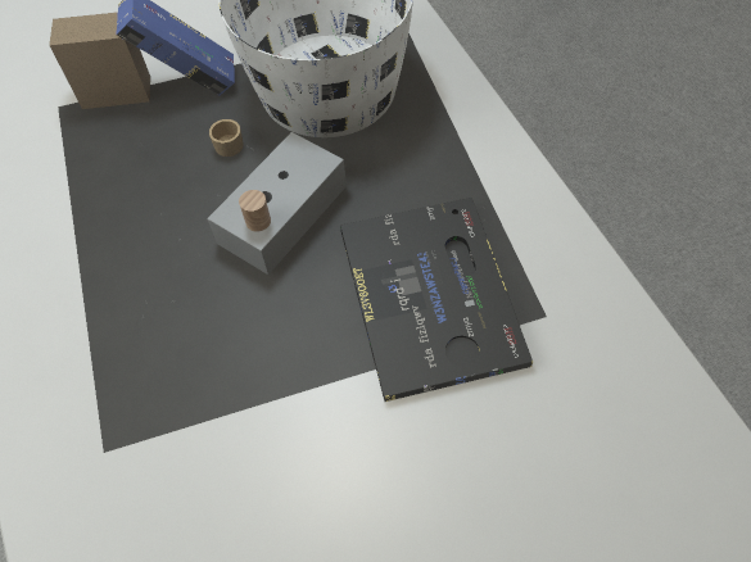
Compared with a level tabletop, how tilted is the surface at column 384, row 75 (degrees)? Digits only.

81

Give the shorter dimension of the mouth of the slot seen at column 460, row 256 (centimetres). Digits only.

2.4

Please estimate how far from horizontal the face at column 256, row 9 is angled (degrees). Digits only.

81

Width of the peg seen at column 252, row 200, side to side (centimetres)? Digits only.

2.6

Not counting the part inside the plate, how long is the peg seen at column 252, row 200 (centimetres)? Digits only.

3.5

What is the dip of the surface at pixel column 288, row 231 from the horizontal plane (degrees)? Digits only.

89

